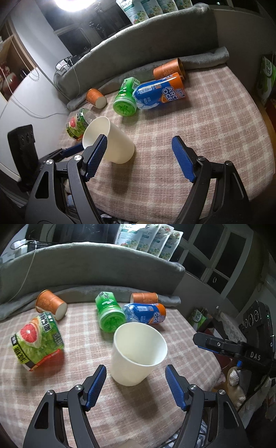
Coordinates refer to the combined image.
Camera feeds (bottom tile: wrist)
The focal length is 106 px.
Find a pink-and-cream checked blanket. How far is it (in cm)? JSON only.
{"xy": [115, 408], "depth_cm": 14.9}
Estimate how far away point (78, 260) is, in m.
0.222
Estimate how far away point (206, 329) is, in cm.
63.2
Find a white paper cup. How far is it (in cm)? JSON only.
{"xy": [138, 354], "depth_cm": 19.3}
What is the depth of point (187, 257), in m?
1.020
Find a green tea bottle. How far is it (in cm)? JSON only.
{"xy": [109, 312], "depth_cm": 21.3}
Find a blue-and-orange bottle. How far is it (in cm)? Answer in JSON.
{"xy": [146, 313], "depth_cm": 26.5}
